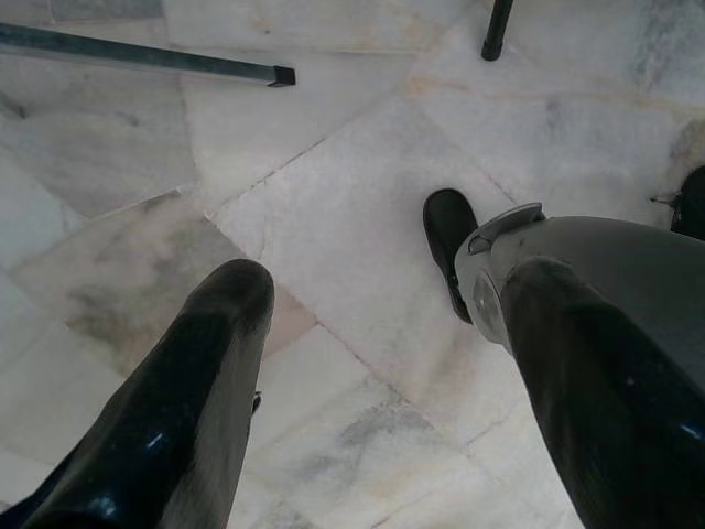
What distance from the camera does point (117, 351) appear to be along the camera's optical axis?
2.201ft

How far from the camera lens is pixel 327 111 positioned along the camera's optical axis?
0.580m

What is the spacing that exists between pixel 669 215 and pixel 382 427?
494mm

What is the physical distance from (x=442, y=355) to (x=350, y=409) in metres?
0.160

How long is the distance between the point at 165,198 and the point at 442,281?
0.406m

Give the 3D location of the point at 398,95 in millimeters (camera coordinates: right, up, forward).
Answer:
(55, 225, 582)

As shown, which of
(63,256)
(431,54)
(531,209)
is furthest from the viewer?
(63,256)

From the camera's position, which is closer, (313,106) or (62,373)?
(313,106)

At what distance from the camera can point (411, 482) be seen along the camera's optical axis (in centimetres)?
68.3

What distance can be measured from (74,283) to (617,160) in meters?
0.783

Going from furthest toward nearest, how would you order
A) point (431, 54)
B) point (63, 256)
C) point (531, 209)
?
point (63, 256), point (431, 54), point (531, 209)

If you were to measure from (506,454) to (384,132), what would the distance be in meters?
0.501

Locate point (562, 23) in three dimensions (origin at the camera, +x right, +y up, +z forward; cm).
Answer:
(25.9, 30.6, 55.4)

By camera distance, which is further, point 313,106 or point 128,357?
point 128,357

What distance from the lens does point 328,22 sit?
0.562 metres

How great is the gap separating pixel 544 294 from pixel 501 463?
67.4 centimetres

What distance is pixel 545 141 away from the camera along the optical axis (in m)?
0.580

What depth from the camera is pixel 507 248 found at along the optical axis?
29.8 cm

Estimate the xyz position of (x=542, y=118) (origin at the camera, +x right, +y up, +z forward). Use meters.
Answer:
(0.242, 0.193, 0.575)

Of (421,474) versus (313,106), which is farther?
(421,474)

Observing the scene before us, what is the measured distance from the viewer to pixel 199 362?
0.062 metres

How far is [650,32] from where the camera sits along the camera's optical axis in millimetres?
549

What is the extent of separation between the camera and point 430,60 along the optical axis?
22.41 inches
